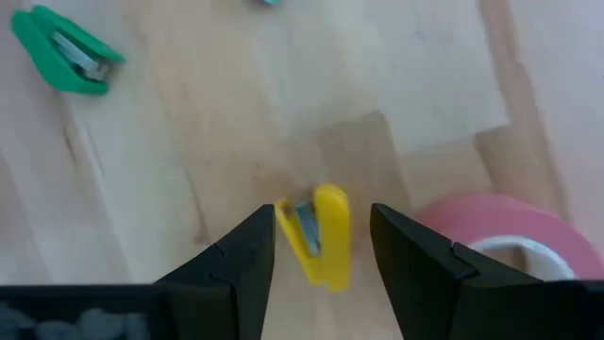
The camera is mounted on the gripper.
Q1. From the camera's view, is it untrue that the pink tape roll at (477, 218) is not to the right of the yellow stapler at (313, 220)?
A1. yes

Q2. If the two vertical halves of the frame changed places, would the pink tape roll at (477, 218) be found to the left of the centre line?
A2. yes

